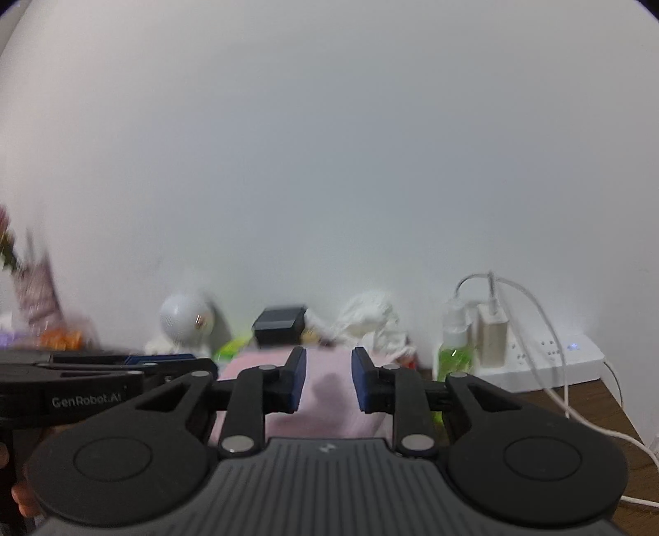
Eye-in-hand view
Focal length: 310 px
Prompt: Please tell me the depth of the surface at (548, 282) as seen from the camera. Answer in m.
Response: 0.292 meters

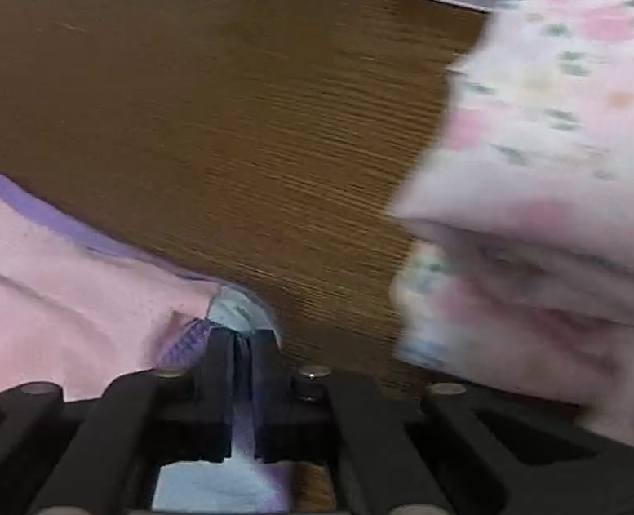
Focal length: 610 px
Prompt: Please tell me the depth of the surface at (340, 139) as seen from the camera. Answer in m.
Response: 0.248 meters

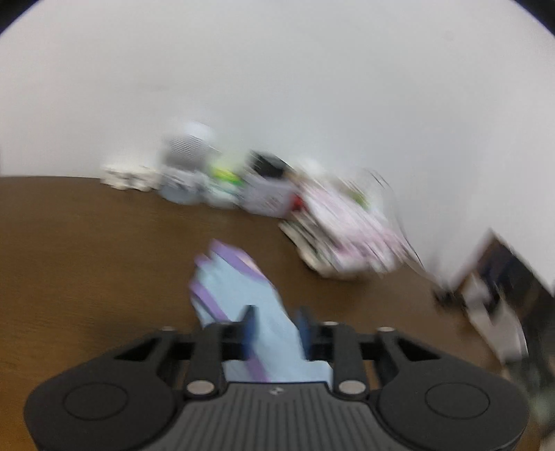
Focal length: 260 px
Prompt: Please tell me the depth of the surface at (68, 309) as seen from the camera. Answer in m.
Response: 0.183 meters

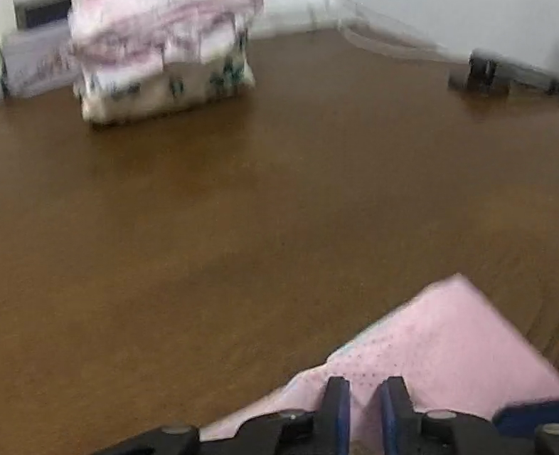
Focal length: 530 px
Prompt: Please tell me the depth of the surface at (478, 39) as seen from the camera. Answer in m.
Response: 0.881 meters

